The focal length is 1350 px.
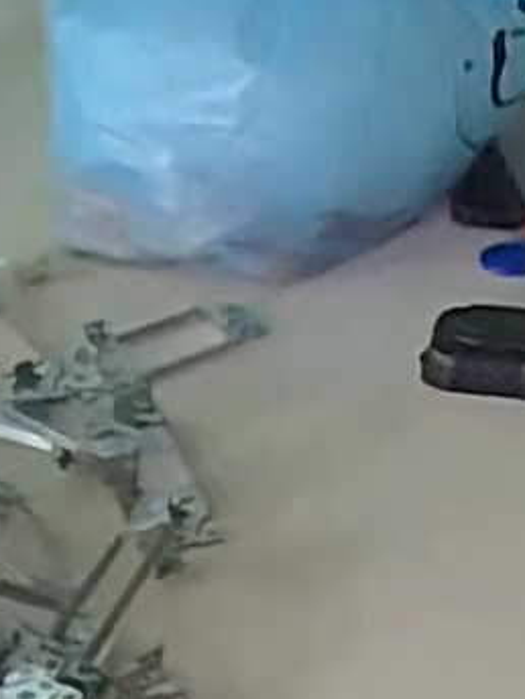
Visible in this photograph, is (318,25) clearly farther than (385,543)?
Yes

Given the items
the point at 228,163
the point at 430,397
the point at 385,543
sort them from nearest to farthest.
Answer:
the point at 385,543 < the point at 430,397 < the point at 228,163

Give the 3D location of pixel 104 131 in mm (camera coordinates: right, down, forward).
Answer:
(-79, -109, 708)

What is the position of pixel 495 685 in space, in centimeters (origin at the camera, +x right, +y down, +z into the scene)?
(8.8, 12.7, 49.5)

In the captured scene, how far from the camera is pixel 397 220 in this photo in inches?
30.03

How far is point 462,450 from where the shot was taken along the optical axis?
1.963 feet

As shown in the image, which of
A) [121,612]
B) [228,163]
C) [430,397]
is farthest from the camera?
[228,163]

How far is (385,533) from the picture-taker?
0.561 metres

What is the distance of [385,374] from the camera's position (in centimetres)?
65.1

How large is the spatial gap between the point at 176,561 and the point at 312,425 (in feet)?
0.430

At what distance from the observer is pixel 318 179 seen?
0.704 m

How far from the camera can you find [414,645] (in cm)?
50.4

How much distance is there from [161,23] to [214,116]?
66 mm

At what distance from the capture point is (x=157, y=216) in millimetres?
699

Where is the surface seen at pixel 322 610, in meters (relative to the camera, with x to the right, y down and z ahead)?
(0.023, 0.101, 0.515)

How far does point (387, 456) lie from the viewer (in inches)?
23.73

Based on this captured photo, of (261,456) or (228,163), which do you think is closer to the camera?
(261,456)

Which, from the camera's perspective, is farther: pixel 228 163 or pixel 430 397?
pixel 228 163

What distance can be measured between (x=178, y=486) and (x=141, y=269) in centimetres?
18.6

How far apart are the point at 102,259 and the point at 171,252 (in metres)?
0.042

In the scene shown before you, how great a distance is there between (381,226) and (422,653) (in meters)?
0.321

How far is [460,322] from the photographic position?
63.9 centimetres

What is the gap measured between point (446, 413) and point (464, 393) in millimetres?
14
